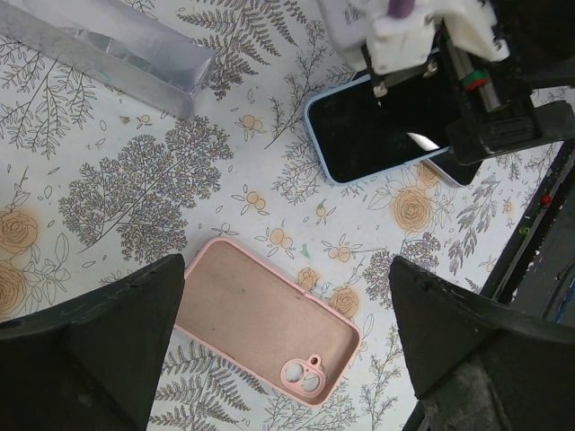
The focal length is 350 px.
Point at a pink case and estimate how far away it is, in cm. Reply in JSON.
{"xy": [243, 309], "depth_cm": 27.2}
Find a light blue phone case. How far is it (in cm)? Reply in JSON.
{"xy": [314, 99], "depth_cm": 27.9}
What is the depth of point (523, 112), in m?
0.170
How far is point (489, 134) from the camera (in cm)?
15.5
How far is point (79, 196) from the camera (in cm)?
24.6
